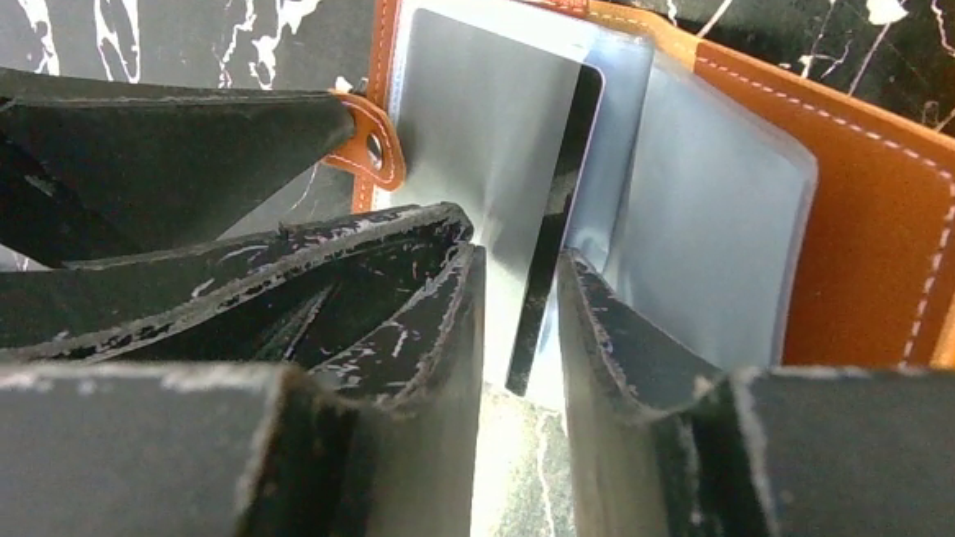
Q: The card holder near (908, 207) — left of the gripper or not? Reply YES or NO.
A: NO
